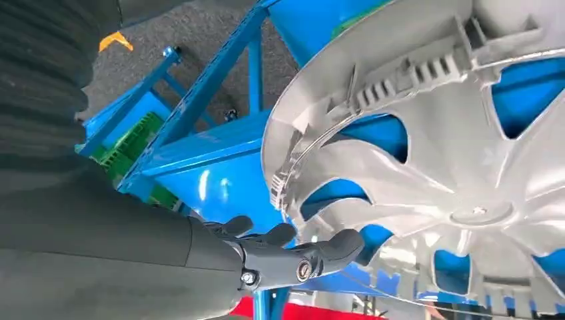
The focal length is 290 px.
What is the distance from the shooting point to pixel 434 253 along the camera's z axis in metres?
0.334

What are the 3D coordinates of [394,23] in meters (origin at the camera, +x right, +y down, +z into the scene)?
(0.059, -0.074, 0.151)

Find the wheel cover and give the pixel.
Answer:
(434,167)

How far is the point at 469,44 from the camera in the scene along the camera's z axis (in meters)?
0.126

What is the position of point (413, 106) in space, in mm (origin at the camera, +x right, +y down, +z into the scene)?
(86, -37, 190)

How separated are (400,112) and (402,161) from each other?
2.17 inches

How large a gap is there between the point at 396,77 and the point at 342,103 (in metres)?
0.040

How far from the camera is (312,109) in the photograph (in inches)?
7.95

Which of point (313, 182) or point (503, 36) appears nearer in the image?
point (503, 36)

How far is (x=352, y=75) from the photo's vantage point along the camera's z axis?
6.79 inches

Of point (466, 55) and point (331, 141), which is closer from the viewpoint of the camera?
point (466, 55)

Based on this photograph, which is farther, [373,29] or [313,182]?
[313,182]

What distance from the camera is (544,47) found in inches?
4.67

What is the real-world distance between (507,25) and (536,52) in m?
0.017

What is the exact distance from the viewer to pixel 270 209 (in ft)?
1.227

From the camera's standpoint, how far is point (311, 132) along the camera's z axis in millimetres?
199

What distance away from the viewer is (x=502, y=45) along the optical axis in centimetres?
12.1

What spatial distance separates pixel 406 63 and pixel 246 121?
0.202 metres
